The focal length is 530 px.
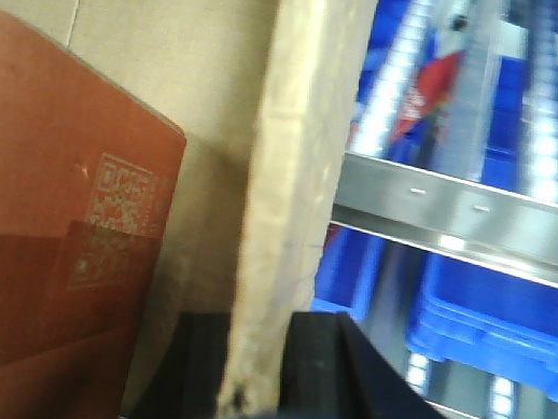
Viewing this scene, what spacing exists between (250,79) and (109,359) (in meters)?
0.156

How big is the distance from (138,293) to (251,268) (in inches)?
6.79

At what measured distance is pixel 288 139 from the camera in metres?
0.080

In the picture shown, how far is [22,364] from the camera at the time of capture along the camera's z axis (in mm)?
143

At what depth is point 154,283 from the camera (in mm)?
264

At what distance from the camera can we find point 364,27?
0.162 meters

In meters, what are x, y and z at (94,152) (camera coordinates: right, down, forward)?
(-0.055, -0.017, 0.157)

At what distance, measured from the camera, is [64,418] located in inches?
6.90

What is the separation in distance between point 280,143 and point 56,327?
109mm

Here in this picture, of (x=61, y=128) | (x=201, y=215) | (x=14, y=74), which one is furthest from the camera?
(x=201, y=215)

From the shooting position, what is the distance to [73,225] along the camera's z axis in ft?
0.503

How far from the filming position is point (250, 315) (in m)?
0.083

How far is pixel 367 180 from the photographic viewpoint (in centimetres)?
45.6

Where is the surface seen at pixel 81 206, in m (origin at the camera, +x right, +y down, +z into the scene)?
(-0.057, -0.001, 0.153)

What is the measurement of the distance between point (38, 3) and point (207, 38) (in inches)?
4.00

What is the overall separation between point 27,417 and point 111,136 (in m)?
0.085

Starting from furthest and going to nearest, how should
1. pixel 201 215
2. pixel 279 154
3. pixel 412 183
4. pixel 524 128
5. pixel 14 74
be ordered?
pixel 524 128
pixel 412 183
pixel 201 215
pixel 14 74
pixel 279 154

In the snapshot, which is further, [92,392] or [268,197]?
[92,392]

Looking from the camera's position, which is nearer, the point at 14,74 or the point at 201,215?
the point at 14,74

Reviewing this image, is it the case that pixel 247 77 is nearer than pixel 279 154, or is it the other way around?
pixel 279 154

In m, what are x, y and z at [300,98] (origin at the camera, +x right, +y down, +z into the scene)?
(0.003, -0.017, 0.081)

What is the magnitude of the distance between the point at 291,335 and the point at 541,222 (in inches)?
15.63

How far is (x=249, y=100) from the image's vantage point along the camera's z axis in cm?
27.9
